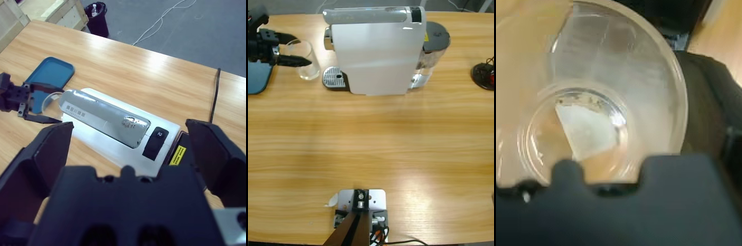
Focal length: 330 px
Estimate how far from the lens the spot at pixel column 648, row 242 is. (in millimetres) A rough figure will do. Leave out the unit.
48

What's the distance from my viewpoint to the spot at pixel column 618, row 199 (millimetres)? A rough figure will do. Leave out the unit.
52

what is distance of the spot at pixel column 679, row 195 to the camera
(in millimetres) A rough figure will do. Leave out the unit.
54

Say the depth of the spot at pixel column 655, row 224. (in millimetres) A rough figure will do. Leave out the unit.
50

